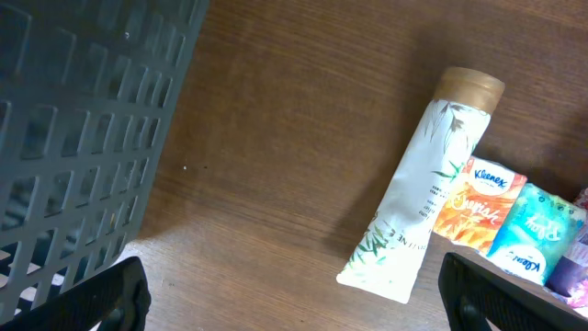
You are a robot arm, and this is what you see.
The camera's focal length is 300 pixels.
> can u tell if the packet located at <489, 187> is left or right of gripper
right
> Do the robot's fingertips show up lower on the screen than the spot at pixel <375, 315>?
Nope
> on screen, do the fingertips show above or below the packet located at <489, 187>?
Below
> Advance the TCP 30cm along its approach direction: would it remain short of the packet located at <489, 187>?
Nope
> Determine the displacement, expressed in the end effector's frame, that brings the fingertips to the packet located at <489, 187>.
16.8cm right, then 5.7cm down, then 15.1cm forward
